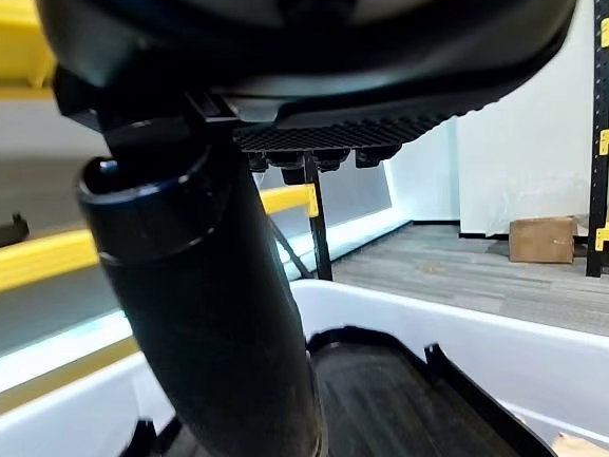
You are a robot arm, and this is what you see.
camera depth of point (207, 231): 0.063 meters
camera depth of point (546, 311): 1.136 meters
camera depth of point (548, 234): 1.443 meters
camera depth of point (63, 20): 0.044 meters
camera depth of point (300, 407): 0.092 meters
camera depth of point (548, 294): 1.235 meters
